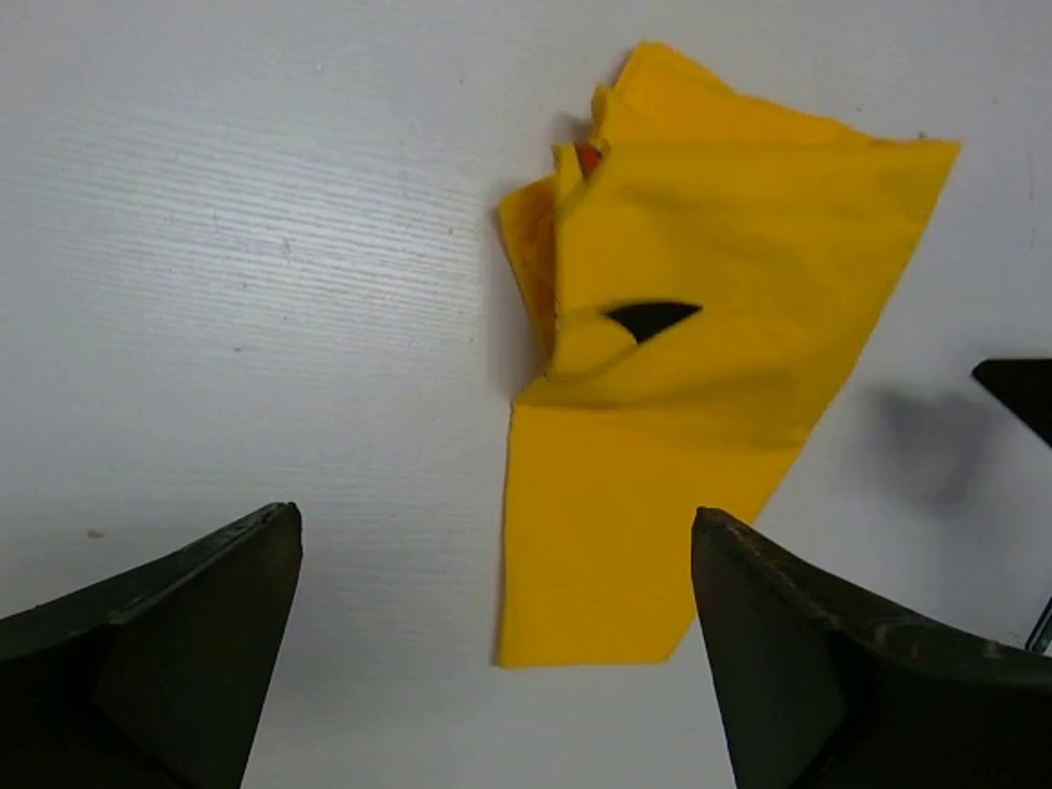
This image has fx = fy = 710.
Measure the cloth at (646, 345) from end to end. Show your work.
Actual size ≈ 32.3 cm
Opposite edges: (500, 631), (770, 103)
Size in pixels = √((770 - 500)² + (631 - 103)²) = 593 px
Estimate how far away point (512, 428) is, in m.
0.374
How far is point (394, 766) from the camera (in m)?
0.370
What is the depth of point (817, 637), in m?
0.085
